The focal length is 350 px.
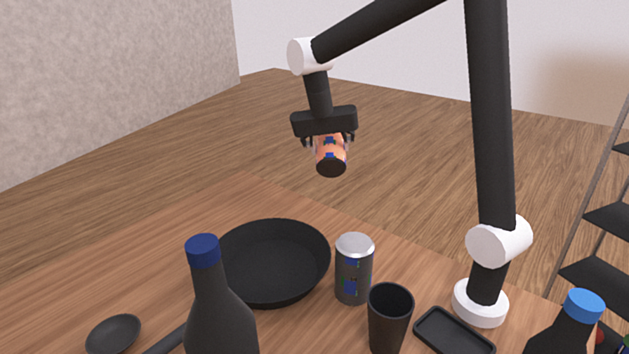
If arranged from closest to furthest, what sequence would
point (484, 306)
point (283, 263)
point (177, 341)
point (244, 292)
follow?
point (177, 341), point (484, 306), point (244, 292), point (283, 263)

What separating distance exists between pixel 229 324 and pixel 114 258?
1.717 feet

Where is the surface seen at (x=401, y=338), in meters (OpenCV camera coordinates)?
(0.125, 0.233, 0.510)

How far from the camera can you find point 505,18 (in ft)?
1.470

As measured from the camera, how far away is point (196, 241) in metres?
0.321

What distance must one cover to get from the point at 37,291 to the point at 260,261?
1.377 ft

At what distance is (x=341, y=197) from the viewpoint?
2.487m

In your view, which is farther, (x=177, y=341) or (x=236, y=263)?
(x=236, y=263)

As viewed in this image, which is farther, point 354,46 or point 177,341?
point 354,46

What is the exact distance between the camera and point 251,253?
0.746 meters

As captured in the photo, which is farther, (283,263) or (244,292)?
(283,263)

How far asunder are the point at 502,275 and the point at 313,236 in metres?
0.358

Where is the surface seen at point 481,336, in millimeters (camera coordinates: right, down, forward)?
(265, 252, 559)

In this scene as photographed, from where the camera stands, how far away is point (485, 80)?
1.530 ft

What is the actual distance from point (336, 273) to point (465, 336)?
22.8cm

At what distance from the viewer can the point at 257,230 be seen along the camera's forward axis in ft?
2.558

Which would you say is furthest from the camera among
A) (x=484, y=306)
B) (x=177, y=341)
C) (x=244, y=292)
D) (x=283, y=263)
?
(x=283, y=263)

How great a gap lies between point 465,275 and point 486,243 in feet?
0.647

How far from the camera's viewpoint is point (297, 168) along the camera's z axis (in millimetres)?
2876

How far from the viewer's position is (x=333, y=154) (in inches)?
32.67

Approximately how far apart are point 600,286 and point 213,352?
130.7cm

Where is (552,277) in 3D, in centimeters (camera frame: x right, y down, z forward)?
(81.5, 34.5, 120.7)

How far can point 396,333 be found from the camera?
0.496 meters
